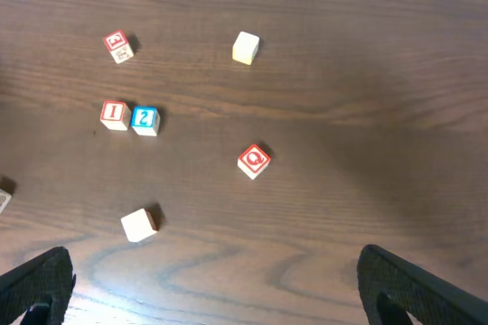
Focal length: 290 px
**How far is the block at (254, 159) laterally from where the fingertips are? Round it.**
right 5 cm

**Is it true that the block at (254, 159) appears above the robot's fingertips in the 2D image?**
yes

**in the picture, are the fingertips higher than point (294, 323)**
yes

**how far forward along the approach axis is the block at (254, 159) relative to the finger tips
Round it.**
around 27 cm

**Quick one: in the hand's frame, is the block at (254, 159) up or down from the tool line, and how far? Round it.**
down 8 cm

